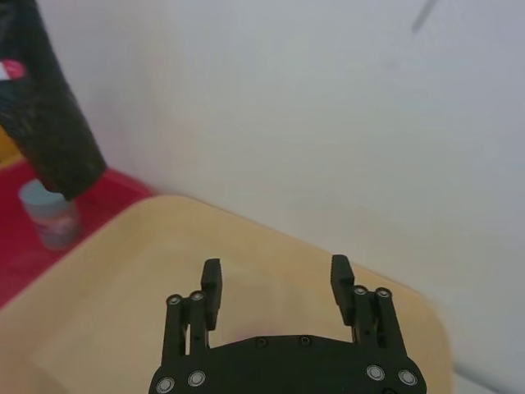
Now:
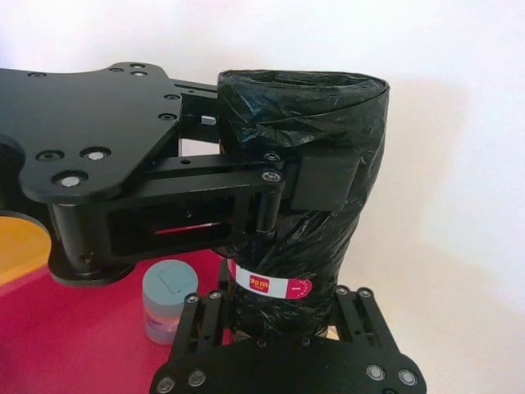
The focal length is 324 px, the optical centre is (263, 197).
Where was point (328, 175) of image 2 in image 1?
out of view
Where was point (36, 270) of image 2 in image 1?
out of view
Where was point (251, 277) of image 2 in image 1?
out of view
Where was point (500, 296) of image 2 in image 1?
[257, 107]
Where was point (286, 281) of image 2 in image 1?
[18, 61]
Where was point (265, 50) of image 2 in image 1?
out of view
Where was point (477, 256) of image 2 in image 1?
[234, 83]
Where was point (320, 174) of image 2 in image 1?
out of view
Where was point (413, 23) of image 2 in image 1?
out of view
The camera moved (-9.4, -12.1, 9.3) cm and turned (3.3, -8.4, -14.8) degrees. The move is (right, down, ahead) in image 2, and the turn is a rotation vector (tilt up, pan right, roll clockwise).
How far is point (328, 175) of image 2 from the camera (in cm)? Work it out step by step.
In image 1: out of view, so can't triangulate
Estimated depth ~ 9.5 cm
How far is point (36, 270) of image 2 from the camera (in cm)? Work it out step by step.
In image 1: out of view, so can't triangulate
Estimated depth ~ 27.8 cm
